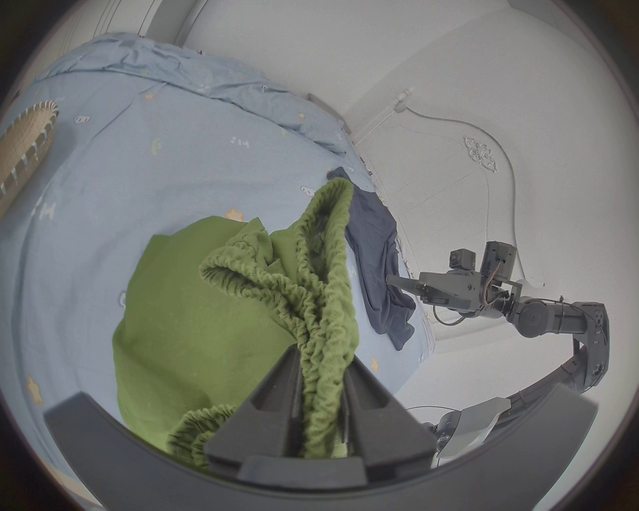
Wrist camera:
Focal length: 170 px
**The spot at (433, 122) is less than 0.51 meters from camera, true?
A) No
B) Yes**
A

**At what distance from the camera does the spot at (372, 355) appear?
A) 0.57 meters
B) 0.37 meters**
B

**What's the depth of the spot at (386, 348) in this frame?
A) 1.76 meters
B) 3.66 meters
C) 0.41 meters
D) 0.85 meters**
C

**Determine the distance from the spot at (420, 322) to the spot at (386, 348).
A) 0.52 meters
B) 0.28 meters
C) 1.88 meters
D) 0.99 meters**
B

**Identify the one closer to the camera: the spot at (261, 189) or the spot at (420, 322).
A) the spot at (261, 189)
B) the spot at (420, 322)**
A

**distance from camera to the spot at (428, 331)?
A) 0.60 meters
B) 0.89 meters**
A

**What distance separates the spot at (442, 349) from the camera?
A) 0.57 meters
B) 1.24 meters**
A

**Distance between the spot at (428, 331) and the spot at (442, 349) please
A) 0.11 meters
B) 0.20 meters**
A

